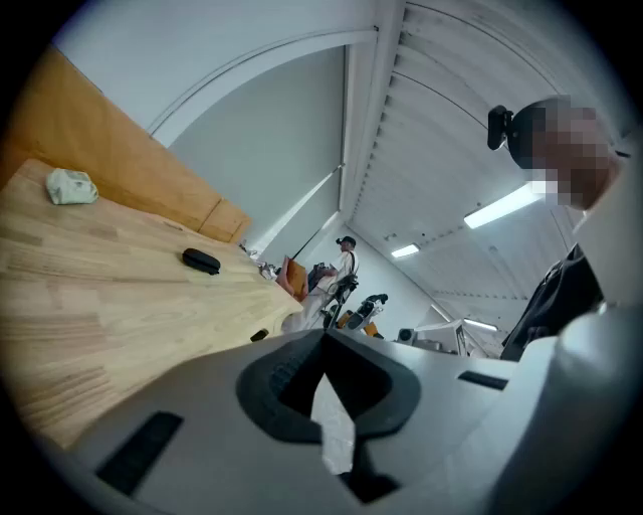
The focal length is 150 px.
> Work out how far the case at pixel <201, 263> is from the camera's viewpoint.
48 cm.
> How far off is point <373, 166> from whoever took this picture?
229 cm.
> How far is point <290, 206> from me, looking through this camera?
207 cm.
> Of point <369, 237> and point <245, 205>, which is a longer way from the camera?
Point <369, 237>.
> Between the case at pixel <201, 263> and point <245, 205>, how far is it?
102 cm.
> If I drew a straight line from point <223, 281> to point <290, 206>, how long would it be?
168 cm.
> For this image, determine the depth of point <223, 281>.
58 cm.
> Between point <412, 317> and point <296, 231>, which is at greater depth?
Point <412, 317>.
